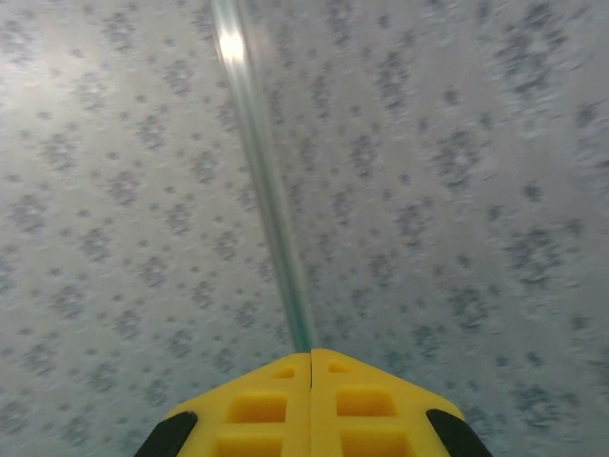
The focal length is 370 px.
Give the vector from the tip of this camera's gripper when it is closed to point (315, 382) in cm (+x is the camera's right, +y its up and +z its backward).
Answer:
(0.1, 0.5, 1.9)

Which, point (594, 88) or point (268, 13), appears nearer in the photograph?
point (594, 88)

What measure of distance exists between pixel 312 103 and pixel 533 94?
9.97 inches

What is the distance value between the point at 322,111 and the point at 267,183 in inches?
7.70

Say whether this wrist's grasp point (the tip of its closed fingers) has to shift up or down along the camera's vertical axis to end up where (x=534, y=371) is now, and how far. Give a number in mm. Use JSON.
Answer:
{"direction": "down", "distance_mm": 72}

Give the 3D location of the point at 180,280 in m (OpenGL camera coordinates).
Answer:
(-0.195, -0.080, -0.575)

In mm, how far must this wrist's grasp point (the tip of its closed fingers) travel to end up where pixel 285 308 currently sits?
580

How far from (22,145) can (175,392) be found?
0.425 meters

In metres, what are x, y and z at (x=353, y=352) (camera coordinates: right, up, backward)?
(0.071, -0.184, -0.552)

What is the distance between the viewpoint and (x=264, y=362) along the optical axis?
2.218 ft

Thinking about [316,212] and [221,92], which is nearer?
[316,212]

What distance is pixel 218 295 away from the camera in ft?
2.001

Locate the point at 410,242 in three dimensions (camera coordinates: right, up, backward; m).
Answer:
(0.100, -0.013, -0.355)

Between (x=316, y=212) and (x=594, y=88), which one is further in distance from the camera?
(x=316, y=212)

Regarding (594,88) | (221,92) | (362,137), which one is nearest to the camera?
(594,88)

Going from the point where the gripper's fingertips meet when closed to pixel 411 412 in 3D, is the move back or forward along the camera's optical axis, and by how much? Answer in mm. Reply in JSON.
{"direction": "back", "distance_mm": 31}

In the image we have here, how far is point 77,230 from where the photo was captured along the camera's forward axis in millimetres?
498

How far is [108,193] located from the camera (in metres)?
0.507

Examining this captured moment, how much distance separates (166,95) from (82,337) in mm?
363

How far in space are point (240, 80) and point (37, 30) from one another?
0.246m

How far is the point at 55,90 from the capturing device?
18.04 inches

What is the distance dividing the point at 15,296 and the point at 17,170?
16.3 centimetres

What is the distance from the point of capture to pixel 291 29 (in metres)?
0.412

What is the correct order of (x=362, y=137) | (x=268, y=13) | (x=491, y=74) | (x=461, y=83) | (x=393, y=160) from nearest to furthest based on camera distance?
(x=491, y=74), (x=461, y=83), (x=393, y=160), (x=362, y=137), (x=268, y=13)

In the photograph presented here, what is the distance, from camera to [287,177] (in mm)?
550

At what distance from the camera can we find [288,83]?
1.499 feet

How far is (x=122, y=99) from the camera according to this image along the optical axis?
0.494 m
